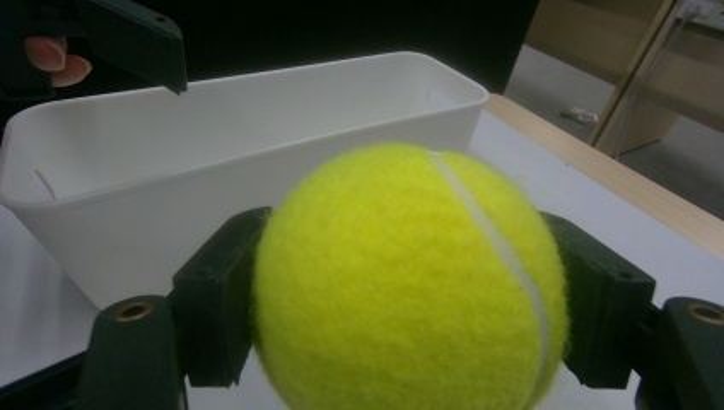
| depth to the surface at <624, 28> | 137.0 centimeters. |
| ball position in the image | <410, 282> |
